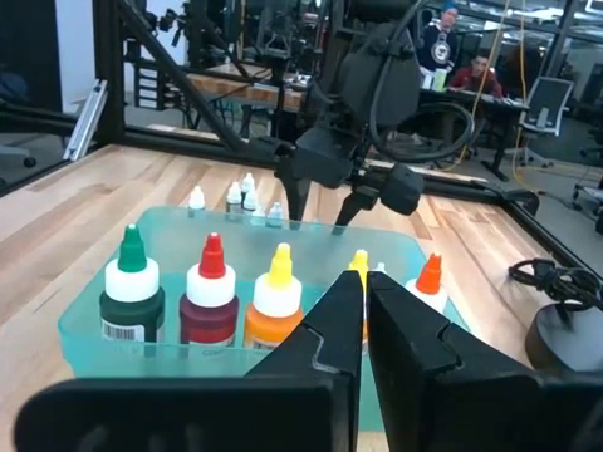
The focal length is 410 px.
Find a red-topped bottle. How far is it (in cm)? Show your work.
Location: (210, 300)
Edge pixels: (209, 235), (209, 344)
Apparent size = 344 - 235 = 109 px
Real size ≈ 6.2 cm
Depth = focal length * real size / apparent size = 410 * 6.2 / 109 = 23.3 cm
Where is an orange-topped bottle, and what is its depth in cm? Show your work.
Location: (274, 314)
Edge pixels: (254, 296), (300, 296)
Apparent size = 300 - 254 = 46 px
Real size ≈ 2.6 cm
Depth = focal length * real size / apparent size = 410 * 2.6 / 46 = 23.2 cm
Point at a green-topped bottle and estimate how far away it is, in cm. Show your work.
Location: (131, 299)
Edge pixels: (131, 225), (131, 340)
Apparent size = 340 - 225 = 115 px
Real size ≈ 6.5 cm
Depth = focal length * real size / apparent size = 410 * 6.5 / 115 = 23.2 cm
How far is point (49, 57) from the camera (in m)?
3.074
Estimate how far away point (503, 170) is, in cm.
460.2
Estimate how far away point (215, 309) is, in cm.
23.0
